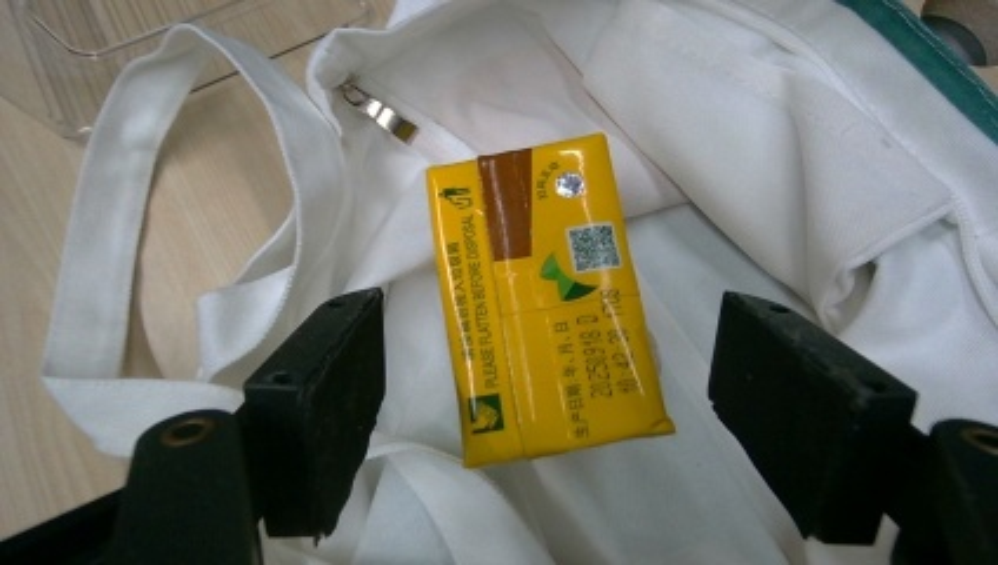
Q: Quick one: the yellow carton seen at (559, 394) wider than 20mm? Answer yes or no.
A: yes
Q: Assuming the yellow carton seen at (559, 394) stays put, should the white bag seen at (806, 168) be carried down or up in the picture to reach it?
A: down
Q: Answer right or left: where is the yellow carton seen at (559, 394) relative to the white bag seen at (806, 168) in the photo?
A: left
Q: What depth direction, closer to the camera or farther from it, takes the yellow carton seen at (559, 394) to the white bag seen at (806, 168)?
A: farther
